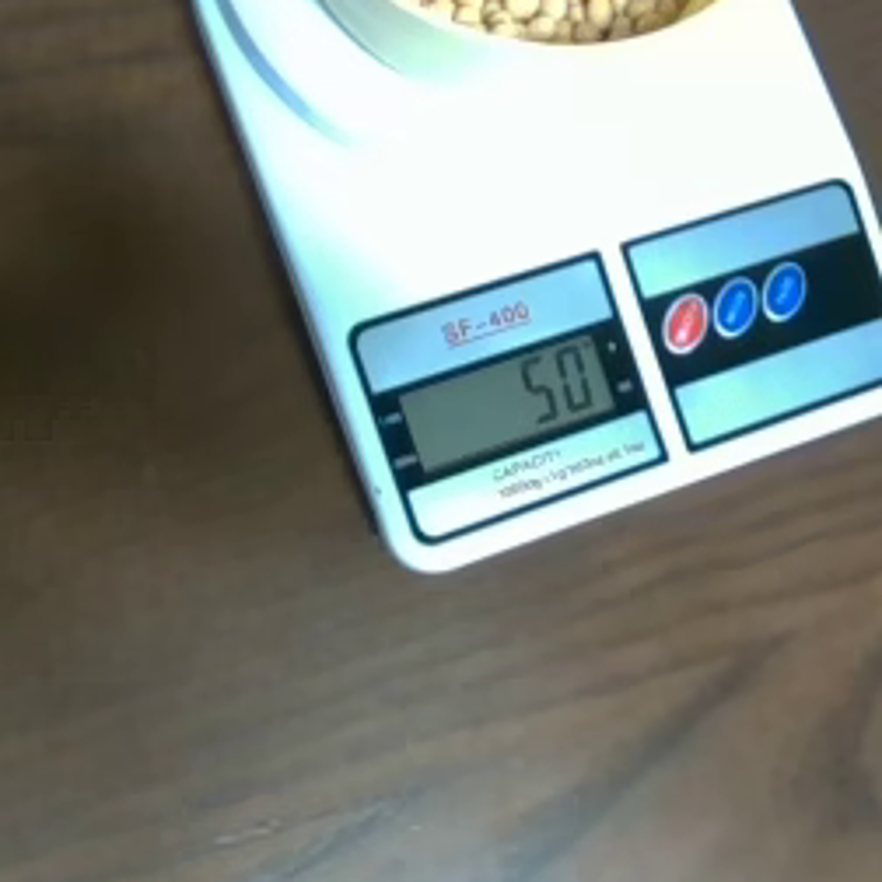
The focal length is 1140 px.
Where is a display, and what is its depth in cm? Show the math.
Pixel: (526, 393)
Edges: (410, 435), (602, 371)
Span in the image = sqrt((602 - 410)**2 + (435 - 371)**2) = 202 px
Physical span ~ 5.1 cm
Depth = focal length * physical span / span in the image = 1140 * 5.1 / 202 = 28.8 cm
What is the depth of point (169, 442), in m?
0.280
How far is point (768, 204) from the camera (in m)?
0.291
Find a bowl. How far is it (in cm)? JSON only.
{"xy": [425, 43], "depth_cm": 23.1}
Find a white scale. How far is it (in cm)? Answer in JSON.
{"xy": [589, 253], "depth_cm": 28.1}
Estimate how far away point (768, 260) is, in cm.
29.1
